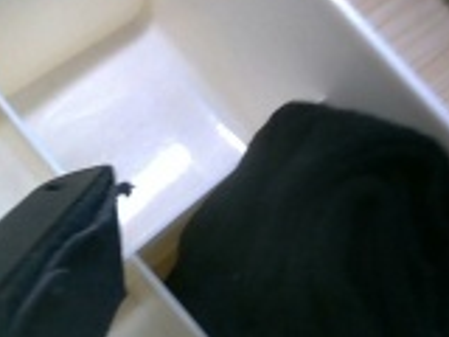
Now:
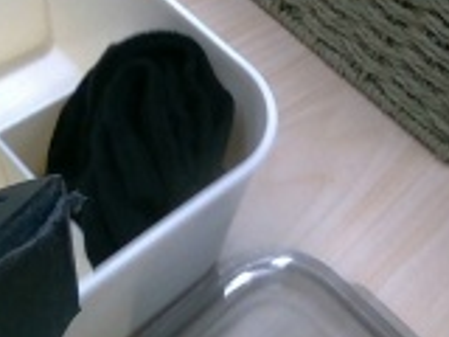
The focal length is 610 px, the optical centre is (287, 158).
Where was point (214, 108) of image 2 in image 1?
out of view
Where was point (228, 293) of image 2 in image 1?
out of view
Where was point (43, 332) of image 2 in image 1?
on the gripper
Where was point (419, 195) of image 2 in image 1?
out of view
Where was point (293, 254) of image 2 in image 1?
out of view
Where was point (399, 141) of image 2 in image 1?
out of view
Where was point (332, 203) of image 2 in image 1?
out of view
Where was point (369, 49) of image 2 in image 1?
out of view
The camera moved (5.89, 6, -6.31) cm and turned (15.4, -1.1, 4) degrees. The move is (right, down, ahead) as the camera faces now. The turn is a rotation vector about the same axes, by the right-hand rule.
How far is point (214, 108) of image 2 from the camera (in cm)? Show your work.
Same point in image 1: out of view, so can't triangulate
Depth by eye ≈ 17.4 cm
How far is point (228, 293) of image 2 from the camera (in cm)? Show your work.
Same point in image 1: out of view, so can't triangulate
Depth by eye ≈ 21.5 cm
